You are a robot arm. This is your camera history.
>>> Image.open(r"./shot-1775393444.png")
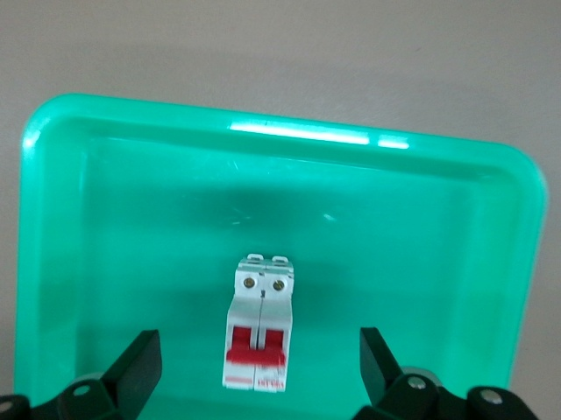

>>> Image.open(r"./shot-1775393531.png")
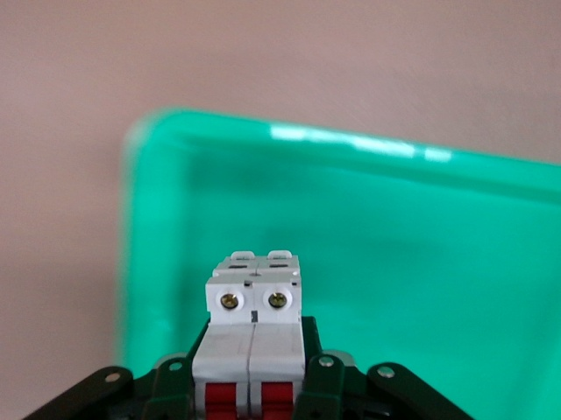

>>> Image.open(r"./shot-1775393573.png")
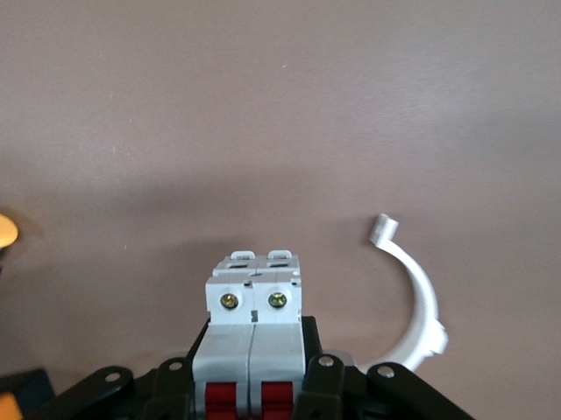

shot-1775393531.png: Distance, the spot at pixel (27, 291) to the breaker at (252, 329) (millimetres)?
247
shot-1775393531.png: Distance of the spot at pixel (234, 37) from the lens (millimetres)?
216
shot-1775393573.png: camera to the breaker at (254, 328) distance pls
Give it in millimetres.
122
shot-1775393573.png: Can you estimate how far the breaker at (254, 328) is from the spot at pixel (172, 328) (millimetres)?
160
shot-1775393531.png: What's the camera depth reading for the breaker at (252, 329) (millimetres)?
121
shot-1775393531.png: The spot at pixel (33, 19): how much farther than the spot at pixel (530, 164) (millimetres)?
31
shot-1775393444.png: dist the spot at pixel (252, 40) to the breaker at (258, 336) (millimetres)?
191
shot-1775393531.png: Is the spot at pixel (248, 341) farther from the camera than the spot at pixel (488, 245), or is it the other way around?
spot at pixel (488, 245)
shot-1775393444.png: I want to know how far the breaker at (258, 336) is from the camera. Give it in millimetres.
185
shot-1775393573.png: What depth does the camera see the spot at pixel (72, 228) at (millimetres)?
245
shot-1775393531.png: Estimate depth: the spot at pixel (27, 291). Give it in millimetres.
270
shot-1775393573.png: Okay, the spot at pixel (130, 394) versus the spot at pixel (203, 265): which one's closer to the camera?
spot at pixel (130, 394)
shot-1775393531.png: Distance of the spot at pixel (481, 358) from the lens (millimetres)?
246
